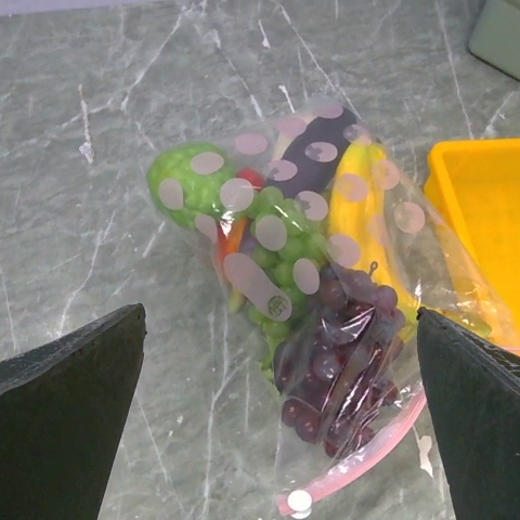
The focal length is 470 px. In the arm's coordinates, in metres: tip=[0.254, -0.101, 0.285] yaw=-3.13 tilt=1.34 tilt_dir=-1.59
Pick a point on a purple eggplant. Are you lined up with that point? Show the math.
Purple eggplant: at (317, 135)
Going straight down, the gripper lands at: (241, 422)
Gap right in the picture ≈ 0.043 m
Gap up in the picture ≈ 0.211 m
Picture right, in the arm's axes = (cos(yaw), sin(yaw)) = (cos(-3.13), sin(-3.13)) = (-1.000, -0.012)
Picture up, in the arm's axes = (-sin(yaw), cos(yaw)) = (0.012, -1.000)
Move = gap right × picture right + gap up × picture up = 0.043 × (-1.000, -0.012) + 0.211 × (0.012, -1.000) = (-0.040, -0.212) m
New position = tip + move = (0.254, -0.101) + (-0.040, -0.212) = (0.214, -0.313) m
Length of the move = √((-0.040)² + (-0.212)²) = 0.216 m
Lined up (within 0.02 m)? 0.216 ≥ 0.02, so no
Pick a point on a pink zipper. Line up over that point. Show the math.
Pink zipper: at (372, 446)
Going straight down, the gripper lands at: (241, 422)
Gap right in the picture ≈ 0.090 m
Gap up in the picture ≈ -0.023 m
Picture right, in the arm's axes = (cos(yaw), sin(yaw)) = (cos(-3.13), sin(-3.13)) = (-1.000, -0.012)
Picture up, in the arm's axes = (-sin(yaw), cos(yaw)) = (0.012, -1.000)
Move = gap right × picture right + gap up × picture up = 0.090 × (-1.000, -0.012) + (-0.023) × (0.012, -1.000) = (-0.090, 0.022) m
New position = tip + move = (0.254, -0.101) + (-0.090, 0.022) = (0.164, -0.079) m
Length of the move = √((-0.090)² + 0.022²) = 0.093 m
Already lined up (within 0.02 m)? 0.093 ≥ 0.02, so no
